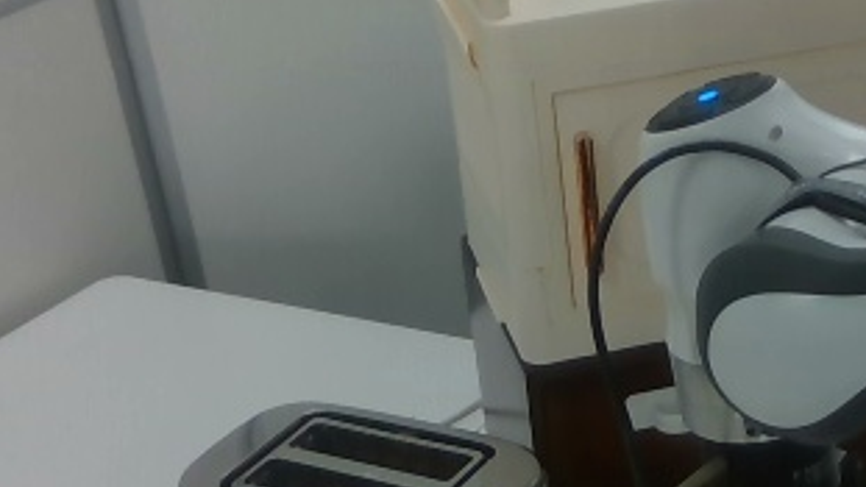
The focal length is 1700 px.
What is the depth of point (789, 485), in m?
0.91
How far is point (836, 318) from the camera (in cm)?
71.3
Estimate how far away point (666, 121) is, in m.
0.82
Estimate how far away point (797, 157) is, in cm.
80.5
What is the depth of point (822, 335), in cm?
71.8
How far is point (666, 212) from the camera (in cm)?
83.1
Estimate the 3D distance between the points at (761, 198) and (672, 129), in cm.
5.4
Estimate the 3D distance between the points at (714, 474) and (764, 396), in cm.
18.3
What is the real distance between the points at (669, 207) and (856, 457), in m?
0.23
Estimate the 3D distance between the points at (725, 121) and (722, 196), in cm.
3.6
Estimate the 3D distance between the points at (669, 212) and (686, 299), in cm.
4.8
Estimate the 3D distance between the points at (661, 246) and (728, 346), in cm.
12.2
